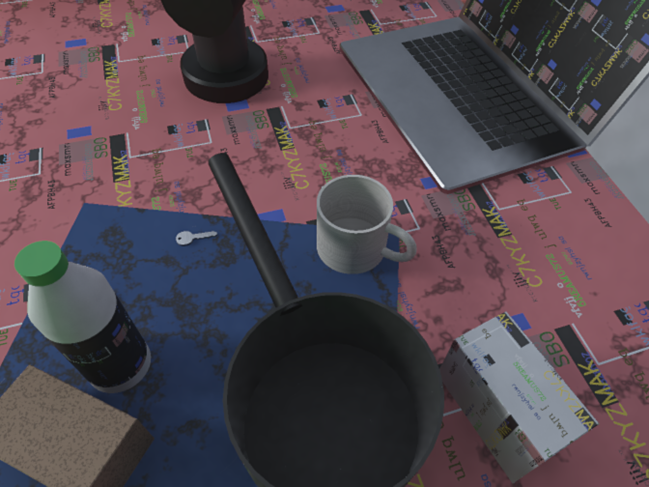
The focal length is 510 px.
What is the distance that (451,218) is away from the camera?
0.62m

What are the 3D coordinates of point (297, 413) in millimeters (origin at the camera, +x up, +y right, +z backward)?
(-157, -24, -476)

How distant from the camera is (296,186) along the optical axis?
0.65 metres

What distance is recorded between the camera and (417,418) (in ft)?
1.54

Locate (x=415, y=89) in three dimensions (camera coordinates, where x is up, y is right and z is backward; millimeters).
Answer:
(226, 134, -750)

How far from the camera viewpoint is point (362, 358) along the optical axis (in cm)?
50.8

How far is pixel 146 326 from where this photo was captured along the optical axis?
1.743 ft

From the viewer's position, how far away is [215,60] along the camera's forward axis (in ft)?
2.33

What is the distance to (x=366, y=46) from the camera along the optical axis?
811 mm

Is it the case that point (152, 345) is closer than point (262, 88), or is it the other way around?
point (152, 345)

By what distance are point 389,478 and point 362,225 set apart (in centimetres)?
27.8

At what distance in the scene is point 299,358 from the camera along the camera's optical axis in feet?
1.67

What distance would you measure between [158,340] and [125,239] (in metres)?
0.14

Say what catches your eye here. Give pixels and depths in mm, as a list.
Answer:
- mug (357, 214): 605 mm
- key (189, 238): 593 mm
- box (61, 434): 413 mm
- bottle (82, 318): 390 mm

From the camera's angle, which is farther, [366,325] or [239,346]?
[366,325]

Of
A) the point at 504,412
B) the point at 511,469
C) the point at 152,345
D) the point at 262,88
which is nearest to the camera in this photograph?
the point at 504,412

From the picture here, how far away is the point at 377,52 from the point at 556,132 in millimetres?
298

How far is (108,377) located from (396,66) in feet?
1.93
